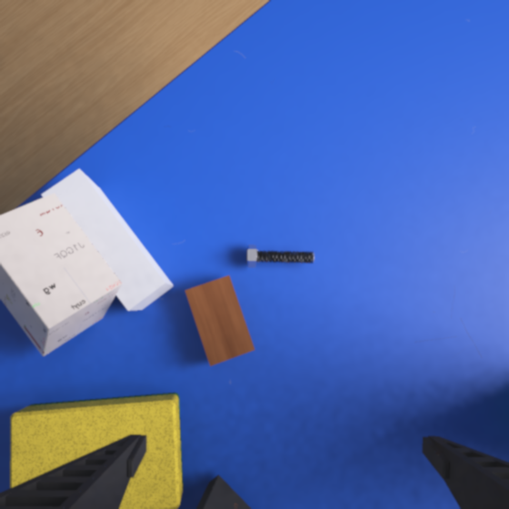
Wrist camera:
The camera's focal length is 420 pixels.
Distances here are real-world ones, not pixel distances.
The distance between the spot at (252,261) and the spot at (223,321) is 5.0 cm.
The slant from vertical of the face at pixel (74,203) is 90°.
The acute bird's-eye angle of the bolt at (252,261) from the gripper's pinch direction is 0°.
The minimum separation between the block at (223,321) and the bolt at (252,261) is 1.6 cm.
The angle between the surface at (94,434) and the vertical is 90°.
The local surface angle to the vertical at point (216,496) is 26°.
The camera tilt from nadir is 8°.
